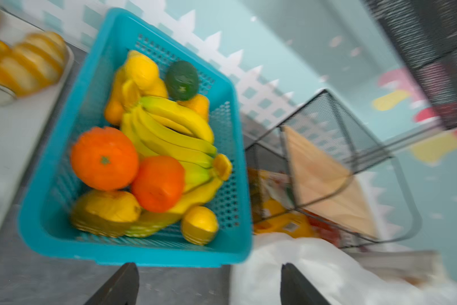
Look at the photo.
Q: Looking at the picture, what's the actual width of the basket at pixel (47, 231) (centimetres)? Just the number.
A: 27
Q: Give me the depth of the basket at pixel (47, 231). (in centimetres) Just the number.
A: 16
